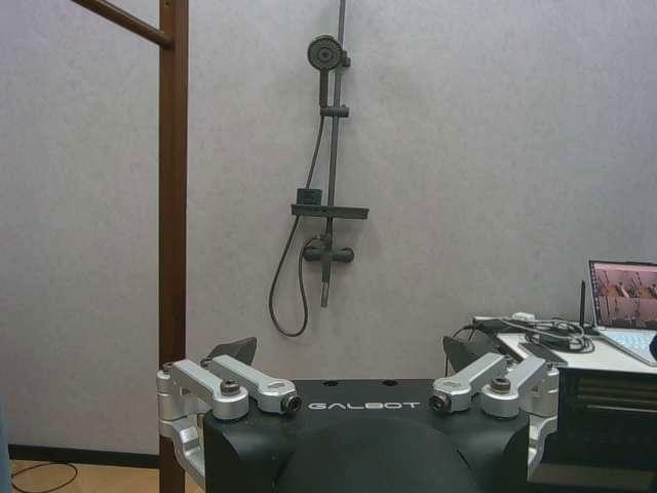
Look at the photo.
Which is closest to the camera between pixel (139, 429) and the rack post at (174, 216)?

Between pixel (139, 429) and the rack post at (174, 216), the one closer to the camera is the rack post at (174, 216).

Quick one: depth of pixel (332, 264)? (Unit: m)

From the lens, pixel (332, 264) is about 1.61 metres away.

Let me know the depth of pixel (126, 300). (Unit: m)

The scene depth at pixel (126, 300) is 1.65 metres.

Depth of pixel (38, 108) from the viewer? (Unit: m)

Pixel (38, 108) sits 1.59 metres from the camera.

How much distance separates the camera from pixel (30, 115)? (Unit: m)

The distance from the camera to pixel (30, 115) comes out to 1.59 metres.

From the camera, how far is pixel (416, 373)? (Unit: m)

The scene depth at pixel (416, 373) is 1.63 metres.

